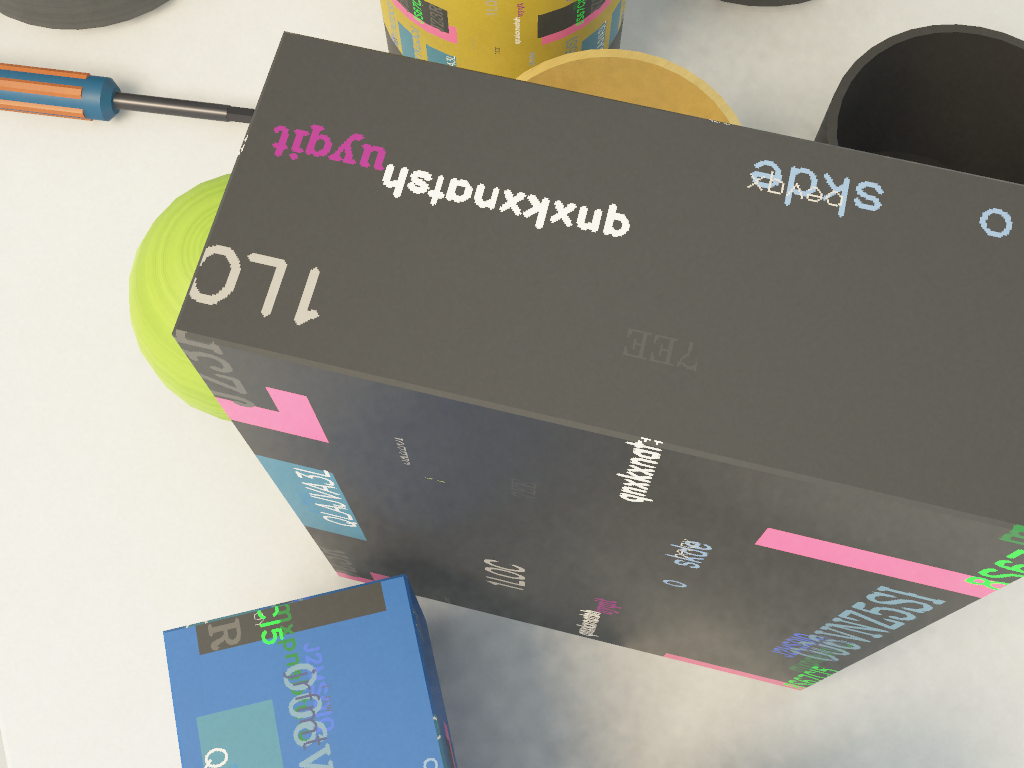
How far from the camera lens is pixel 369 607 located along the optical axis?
1.064ft

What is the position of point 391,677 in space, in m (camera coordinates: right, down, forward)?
(-0.031, 0.076, 0.318)

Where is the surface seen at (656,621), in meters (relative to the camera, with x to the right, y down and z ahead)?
(0.040, 0.067, 0.343)

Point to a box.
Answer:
(619, 361)

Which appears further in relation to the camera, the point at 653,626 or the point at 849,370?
the point at 653,626

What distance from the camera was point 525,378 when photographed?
0.206 m

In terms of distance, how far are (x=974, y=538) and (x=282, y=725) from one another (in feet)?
0.605

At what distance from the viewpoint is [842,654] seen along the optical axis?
0.323 metres

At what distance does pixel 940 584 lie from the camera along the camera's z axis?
237 mm

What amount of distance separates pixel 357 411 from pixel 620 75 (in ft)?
0.690

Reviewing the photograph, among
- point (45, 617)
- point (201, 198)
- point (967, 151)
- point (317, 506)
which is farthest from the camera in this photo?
point (967, 151)

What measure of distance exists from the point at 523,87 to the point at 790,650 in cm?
18.3

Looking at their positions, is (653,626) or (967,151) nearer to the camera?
(653,626)

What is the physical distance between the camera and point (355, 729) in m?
0.314

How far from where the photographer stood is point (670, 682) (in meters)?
0.394

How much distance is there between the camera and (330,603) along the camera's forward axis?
0.325m

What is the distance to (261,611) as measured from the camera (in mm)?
324

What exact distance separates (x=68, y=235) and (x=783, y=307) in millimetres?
322
